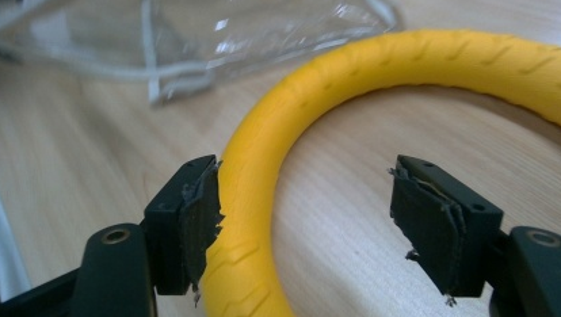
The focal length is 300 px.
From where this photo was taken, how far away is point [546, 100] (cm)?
Approximately 19.2 cm.
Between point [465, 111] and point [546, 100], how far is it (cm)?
About 4.6 cm apart.
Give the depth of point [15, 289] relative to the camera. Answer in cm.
Looks like 19.9 cm.
